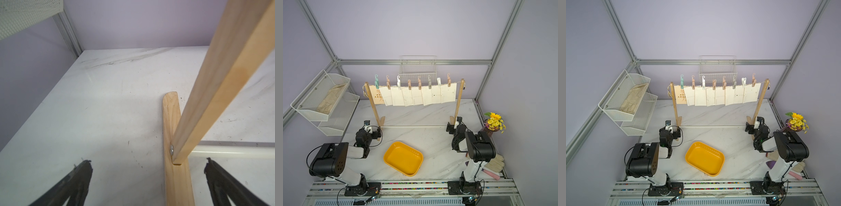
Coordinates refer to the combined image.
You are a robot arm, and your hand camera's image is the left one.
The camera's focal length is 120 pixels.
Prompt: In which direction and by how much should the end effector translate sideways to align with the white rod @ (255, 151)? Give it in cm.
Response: right 13.8 cm

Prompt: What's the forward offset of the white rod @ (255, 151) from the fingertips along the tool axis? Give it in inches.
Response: 1.8 in

